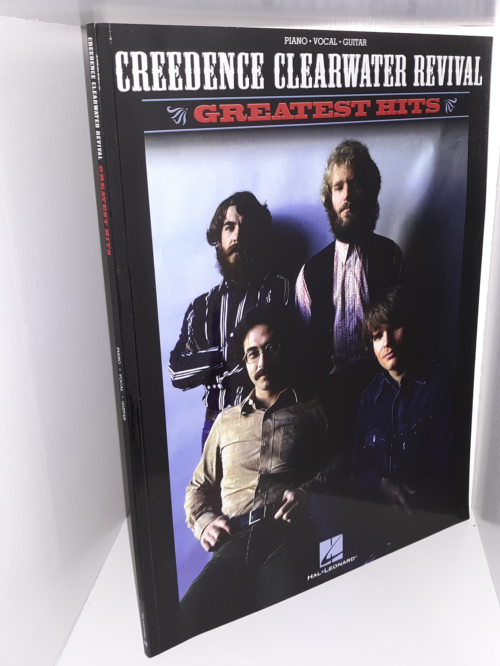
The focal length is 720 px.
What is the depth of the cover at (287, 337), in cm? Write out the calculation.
Edge pixels: (157, 23), (153, 655)
Actual size ≈ 34.3 cm
Apparent size = √((157 - 153)² + (655 - 23)²) = 632 px
Distance from the camera = focal length · actual size / apparent size = 720 · 34.3 / 632 = 39.1 cm
